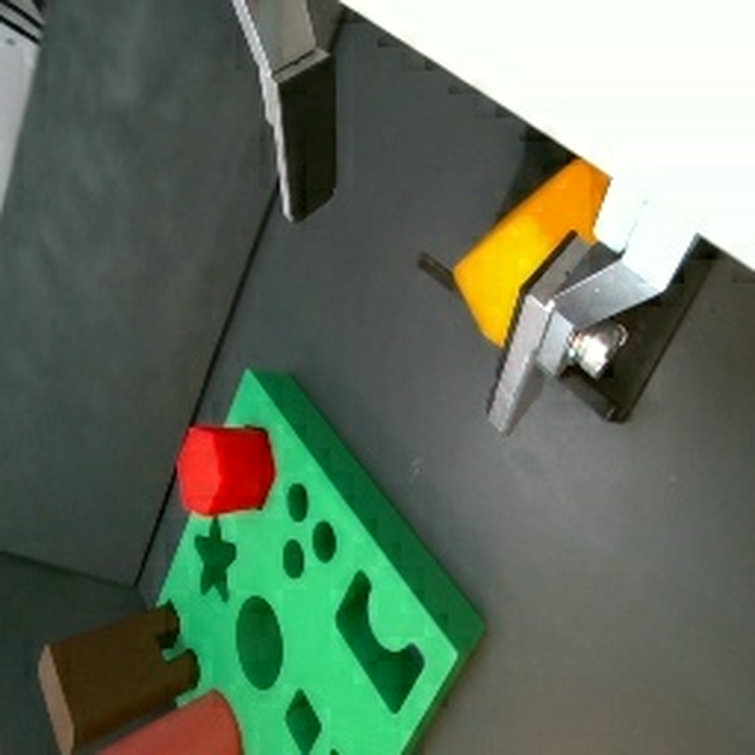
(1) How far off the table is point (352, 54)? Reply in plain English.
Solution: It's 0.000 meters up.
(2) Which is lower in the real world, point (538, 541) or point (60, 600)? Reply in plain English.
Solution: Point (538, 541) is lower.
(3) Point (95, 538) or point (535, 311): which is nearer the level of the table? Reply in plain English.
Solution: It's point (95, 538).
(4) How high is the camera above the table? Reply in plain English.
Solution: The camera is at 0.309 meters.
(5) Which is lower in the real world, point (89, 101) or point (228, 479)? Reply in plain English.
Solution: Point (228, 479) is lower.
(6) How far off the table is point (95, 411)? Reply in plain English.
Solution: Its height is 0.073 meters.
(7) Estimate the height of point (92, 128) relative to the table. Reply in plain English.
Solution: Its height is 0.124 meters.
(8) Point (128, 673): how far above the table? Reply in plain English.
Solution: It's 0.104 meters up.
